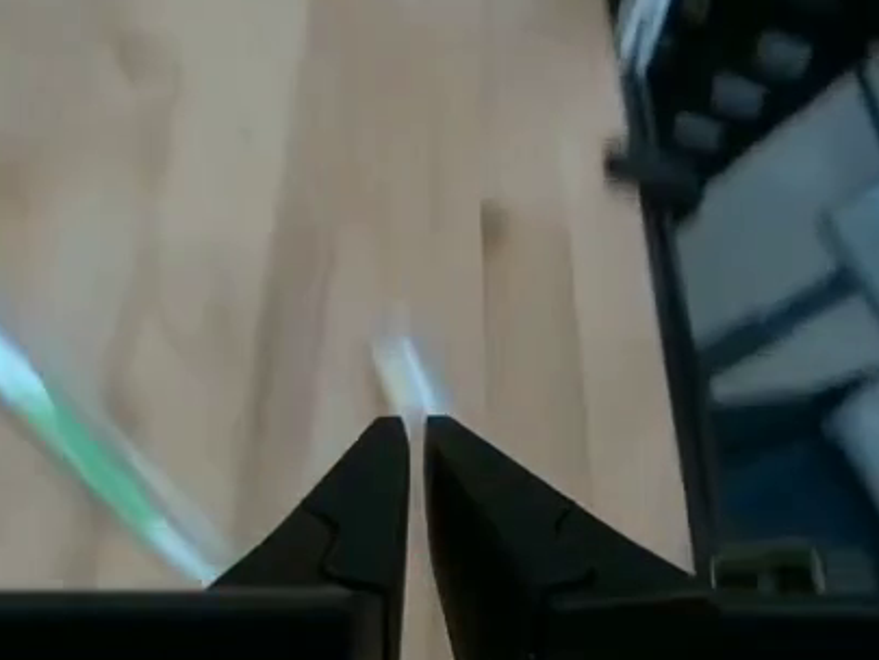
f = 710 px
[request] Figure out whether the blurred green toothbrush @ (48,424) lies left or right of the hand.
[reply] left
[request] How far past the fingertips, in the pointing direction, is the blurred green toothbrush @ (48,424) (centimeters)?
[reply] 10.4
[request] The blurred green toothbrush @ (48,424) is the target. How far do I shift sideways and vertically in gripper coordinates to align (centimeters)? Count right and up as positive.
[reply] (-10.6, -5.4)
